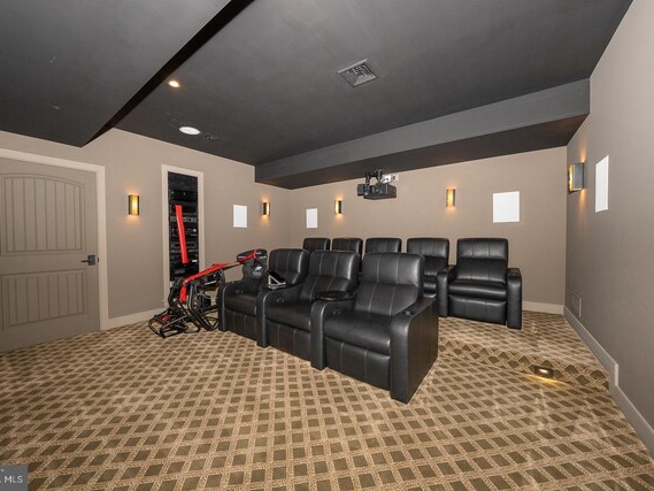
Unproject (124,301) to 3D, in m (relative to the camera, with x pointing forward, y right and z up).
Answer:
(4.11, -3.24, -0.90)

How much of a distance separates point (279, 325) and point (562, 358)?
2.83 metres

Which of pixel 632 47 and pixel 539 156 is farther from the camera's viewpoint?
pixel 539 156

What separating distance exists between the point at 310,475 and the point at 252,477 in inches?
13.1

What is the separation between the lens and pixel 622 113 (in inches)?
87.8

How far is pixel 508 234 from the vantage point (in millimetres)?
4790

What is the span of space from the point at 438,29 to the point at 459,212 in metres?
3.60

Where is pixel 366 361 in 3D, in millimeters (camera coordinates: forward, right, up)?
(2378, 338, -1031)

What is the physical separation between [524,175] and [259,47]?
14.9ft

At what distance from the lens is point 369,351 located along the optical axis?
7.79 feet

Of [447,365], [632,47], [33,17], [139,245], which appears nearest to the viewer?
[33,17]

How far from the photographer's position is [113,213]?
13.0ft

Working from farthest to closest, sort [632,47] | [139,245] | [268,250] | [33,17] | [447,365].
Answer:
[268,250] > [139,245] > [447,365] > [632,47] > [33,17]

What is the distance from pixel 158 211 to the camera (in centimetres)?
449

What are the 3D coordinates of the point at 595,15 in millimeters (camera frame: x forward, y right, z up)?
(2129, 2048, 1758)

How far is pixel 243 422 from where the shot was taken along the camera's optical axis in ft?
6.37

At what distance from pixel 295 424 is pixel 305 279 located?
79.3 inches

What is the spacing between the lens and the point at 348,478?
1505 mm

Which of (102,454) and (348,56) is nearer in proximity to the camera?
(102,454)

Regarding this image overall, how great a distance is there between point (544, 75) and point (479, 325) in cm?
293

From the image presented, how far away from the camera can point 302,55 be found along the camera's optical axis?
2444 millimetres

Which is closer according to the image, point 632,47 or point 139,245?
point 632,47

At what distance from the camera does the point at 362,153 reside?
15.0 feet
